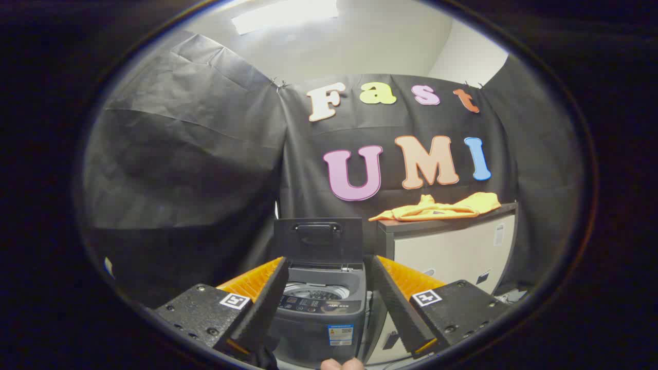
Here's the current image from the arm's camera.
Comparing how far pixel x=314, y=167 and the cabinet @ x=452, y=252 are from the camera, the farther is pixel x=314, y=167.
From where the picture was taken, the clothes @ x=437, y=208 are about 32.6 cm away.
The camera depth at pixel x=275, y=184 is 80.2 cm.
The z-distance from the camera to the washing machine @ x=322, y=309 is 31.8 cm.
Relative to the camera, pixel x=385, y=265 sits at a depth of 12.4 cm.
The photo places pixel x=261, y=107 at a depth of 71.7 cm.
The distance between the camera and pixel x=446, y=161 comes out to 74.5 cm.
From where the picture was taken, pixel x=337, y=93 is about 88.6 cm away.
